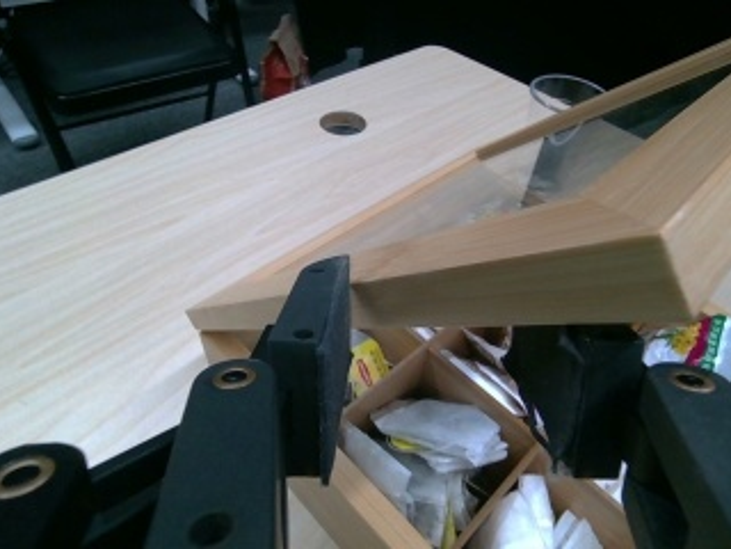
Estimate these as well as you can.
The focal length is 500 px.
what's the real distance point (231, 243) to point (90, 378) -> 138 millimetres
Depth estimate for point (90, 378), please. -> 310 millimetres
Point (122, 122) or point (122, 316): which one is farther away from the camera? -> point (122, 122)
